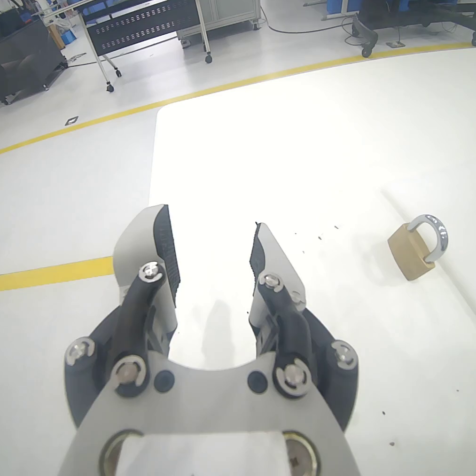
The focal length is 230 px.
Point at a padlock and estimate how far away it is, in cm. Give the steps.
Location: (407, 258)
Opposite edges: (407, 222), (434, 267)
Size in the image = sqrt((434 - 407)**2 + (267 - 222)**2) = 52 px
Actual size ~ 4.5 cm
Depth = focal length * actual size / size in the image = 230 * 4.5 / 52 = 19.9 cm
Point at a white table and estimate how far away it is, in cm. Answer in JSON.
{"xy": [298, 144], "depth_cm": 32.6}
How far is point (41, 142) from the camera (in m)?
1.969
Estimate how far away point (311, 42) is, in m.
1.989
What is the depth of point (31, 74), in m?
2.662
